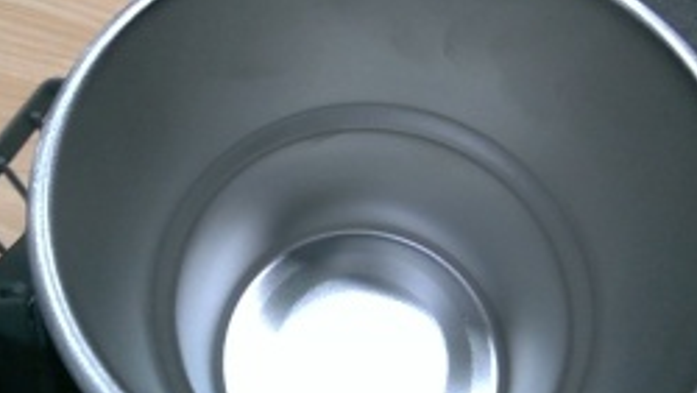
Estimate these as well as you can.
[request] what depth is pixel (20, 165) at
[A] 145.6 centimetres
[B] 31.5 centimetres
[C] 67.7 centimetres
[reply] B
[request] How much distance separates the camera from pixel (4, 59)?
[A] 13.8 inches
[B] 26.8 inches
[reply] A
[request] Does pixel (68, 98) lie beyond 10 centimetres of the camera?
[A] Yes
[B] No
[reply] B
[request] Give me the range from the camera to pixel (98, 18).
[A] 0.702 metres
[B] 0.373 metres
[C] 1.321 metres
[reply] B
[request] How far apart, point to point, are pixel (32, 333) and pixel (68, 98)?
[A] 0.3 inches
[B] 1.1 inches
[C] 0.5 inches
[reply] B
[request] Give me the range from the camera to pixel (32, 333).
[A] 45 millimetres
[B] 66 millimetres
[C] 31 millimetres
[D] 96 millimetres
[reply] B
